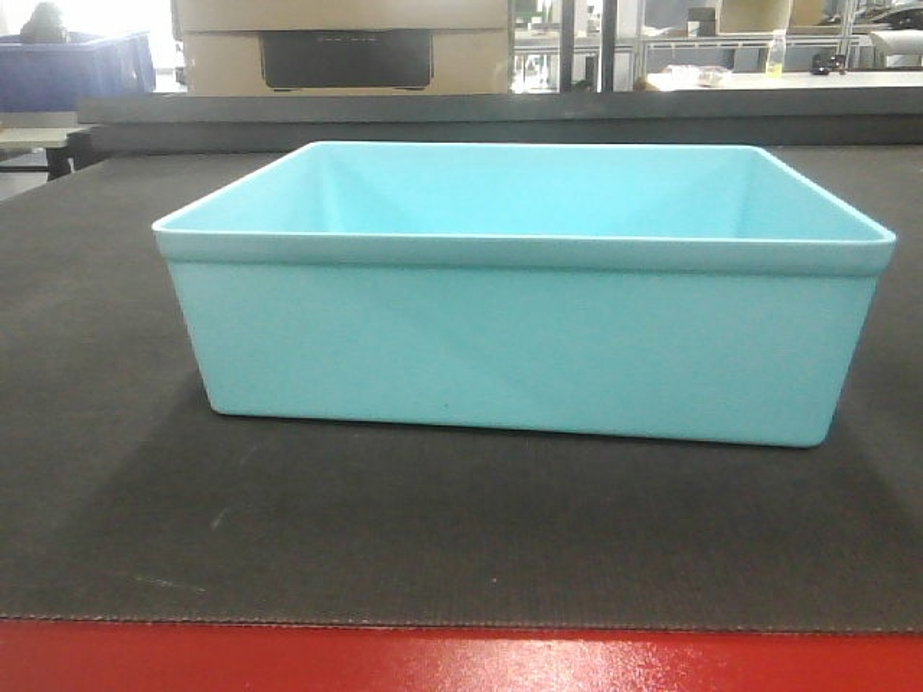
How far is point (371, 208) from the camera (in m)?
0.542
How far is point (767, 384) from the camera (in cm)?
31.4
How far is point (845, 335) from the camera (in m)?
0.299
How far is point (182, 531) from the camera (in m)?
0.284
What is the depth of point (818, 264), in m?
0.284
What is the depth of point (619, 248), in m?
0.292
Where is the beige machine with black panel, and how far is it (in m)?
(228, 46), 1.049 m
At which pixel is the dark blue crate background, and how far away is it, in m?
(33, 75), 1.744 m
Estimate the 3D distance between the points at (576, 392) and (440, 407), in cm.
6.5
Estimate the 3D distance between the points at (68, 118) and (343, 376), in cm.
173.3
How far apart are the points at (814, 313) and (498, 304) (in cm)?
13.2
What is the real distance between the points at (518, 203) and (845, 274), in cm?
27.4
